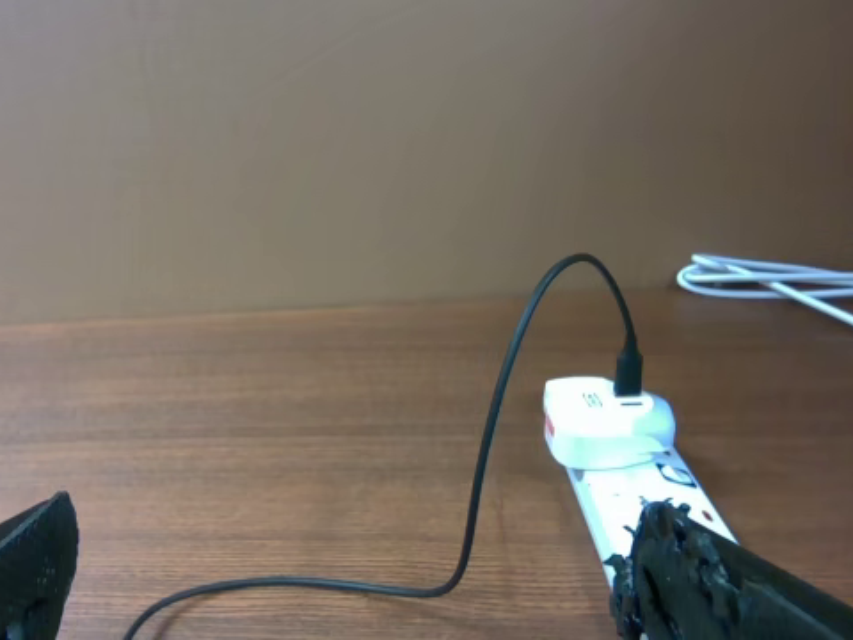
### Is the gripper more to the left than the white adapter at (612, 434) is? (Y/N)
Y.

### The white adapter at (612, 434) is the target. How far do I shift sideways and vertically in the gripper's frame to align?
14.4 centimeters to the right; 12.4 centimeters down.

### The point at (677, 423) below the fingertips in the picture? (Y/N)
N.

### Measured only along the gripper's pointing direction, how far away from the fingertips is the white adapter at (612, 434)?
19.7 centimeters.

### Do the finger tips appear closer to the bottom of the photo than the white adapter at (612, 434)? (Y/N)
Y.

